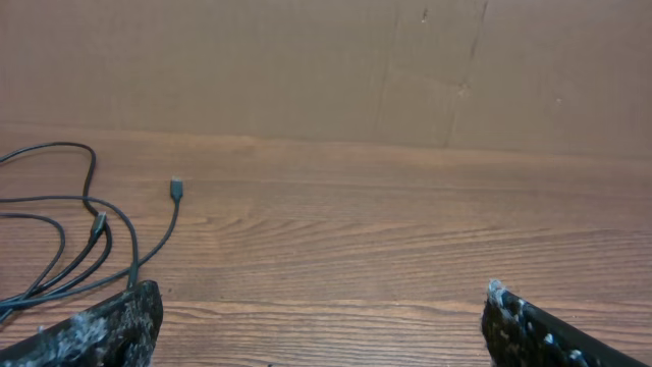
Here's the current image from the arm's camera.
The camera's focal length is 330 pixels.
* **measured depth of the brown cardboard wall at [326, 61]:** 55 cm
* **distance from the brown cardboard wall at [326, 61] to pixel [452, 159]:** 28 cm
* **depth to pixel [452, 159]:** 59 cm
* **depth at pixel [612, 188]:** 55 cm
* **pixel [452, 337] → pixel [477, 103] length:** 46 cm
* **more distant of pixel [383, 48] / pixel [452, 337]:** pixel [383, 48]
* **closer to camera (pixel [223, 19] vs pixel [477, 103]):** pixel [223, 19]
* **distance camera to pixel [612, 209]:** 49 cm
